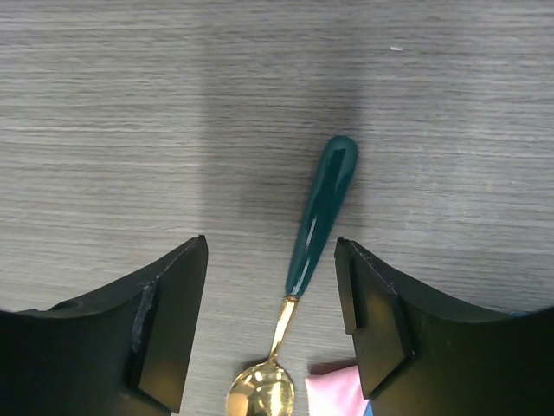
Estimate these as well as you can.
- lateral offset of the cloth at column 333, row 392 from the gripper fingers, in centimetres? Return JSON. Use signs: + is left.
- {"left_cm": -3.4}
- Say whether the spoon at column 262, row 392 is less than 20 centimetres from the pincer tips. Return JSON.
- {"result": true}
